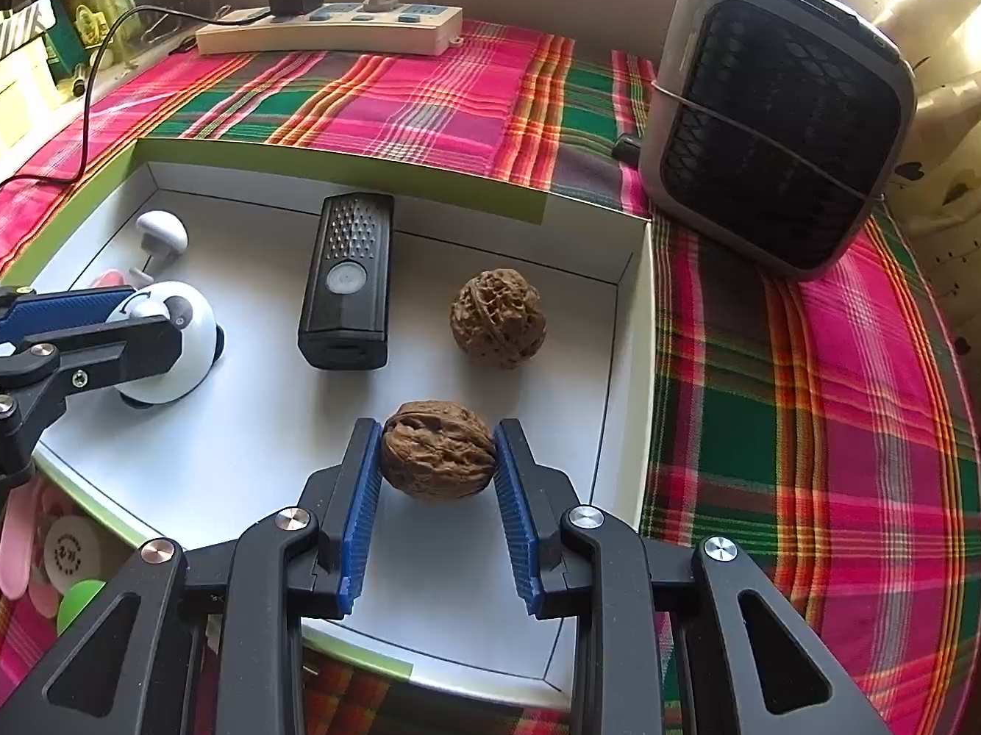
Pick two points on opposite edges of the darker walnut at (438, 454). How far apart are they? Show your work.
Real size ≈ 2.5 cm
Edges: (434, 500), (443, 401)
Size in the image = sqrt((443 - 434)^2 + (500 - 401)^2) = 99 px
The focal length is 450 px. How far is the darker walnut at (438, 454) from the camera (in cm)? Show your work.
Distance from the camera = focal length * real size / size in the image = 450 * 2.5 / 99 = 11.4 cm
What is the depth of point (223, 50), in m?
0.345
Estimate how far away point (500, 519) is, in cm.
11.8
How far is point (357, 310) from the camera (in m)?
0.133
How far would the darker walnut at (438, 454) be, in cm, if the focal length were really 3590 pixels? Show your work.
Distance from the camera = focal length * real size / size in the image = 3590 * 2.5 / 99 = 90.7 cm
